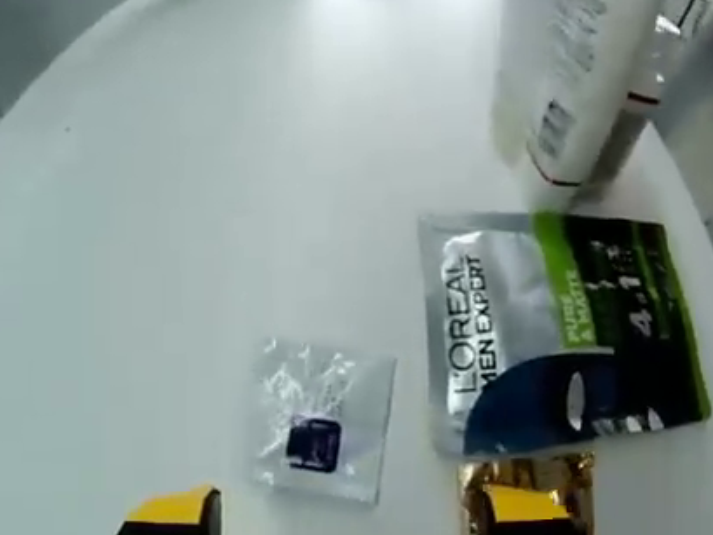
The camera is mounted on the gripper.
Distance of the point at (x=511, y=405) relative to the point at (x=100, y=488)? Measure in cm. Going straight from the point at (x=100, y=488) to the point at (x=511, y=405) covers 21.2 cm.
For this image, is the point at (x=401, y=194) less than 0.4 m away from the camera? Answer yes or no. yes
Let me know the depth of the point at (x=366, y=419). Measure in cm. The point at (x=366, y=419) has a depth from the camera of 14.4 cm.
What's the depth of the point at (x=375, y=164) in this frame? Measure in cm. Looking through the camera, the point at (x=375, y=164) is about 21.4 cm away.
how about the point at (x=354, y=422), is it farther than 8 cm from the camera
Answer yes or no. yes
